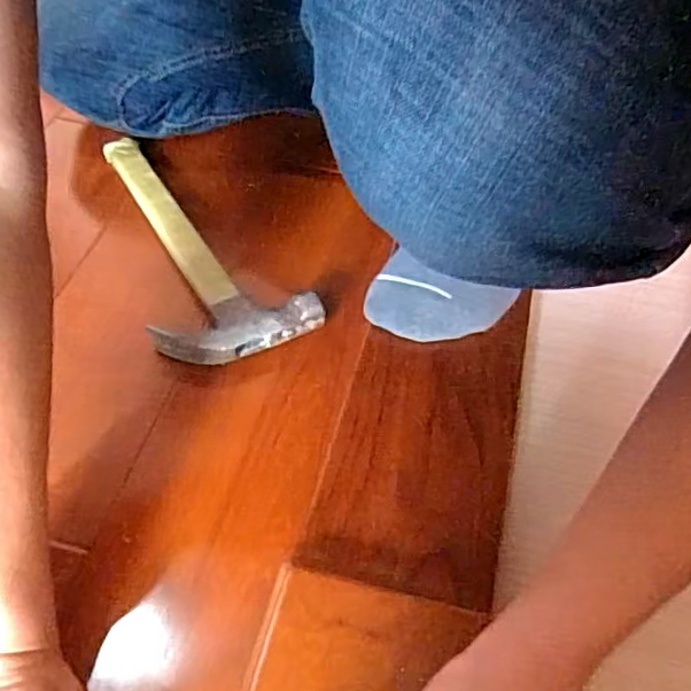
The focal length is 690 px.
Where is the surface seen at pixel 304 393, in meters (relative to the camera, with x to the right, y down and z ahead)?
(-0.030, 0.035, 0.516)

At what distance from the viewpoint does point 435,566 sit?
433 mm

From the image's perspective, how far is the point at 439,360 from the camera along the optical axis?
1.767 feet

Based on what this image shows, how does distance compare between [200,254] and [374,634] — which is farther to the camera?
[200,254]

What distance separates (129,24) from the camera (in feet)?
1.946

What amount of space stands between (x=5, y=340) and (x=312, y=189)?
0.393 meters

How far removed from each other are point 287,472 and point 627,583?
22.4 cm

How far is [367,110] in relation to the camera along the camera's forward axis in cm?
20.1

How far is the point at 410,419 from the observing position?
504 millimetres

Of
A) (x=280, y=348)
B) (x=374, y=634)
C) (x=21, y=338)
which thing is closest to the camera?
(x=21, y=338)

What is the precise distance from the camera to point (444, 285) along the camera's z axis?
1.789 feet

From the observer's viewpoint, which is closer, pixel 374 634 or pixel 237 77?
pixel 374 634

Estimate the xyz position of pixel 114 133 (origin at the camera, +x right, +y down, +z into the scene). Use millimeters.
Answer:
(-223, -204, 668)

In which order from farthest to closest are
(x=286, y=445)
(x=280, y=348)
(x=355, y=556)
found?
(x=280, y=348) > (x=286, y=445) > (x=355, y=556)

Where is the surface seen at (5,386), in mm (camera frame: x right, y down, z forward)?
(-158, 19, 322)

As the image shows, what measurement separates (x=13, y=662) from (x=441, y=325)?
356mm

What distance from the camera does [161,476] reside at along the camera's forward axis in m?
0.468

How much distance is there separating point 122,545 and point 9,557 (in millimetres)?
103

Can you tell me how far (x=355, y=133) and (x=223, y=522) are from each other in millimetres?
306

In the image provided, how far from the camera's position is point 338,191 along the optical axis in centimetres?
64.8

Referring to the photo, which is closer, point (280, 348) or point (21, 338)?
point (21, 338)

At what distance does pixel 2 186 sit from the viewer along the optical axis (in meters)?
0.312

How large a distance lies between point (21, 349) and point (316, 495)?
212 millimetres
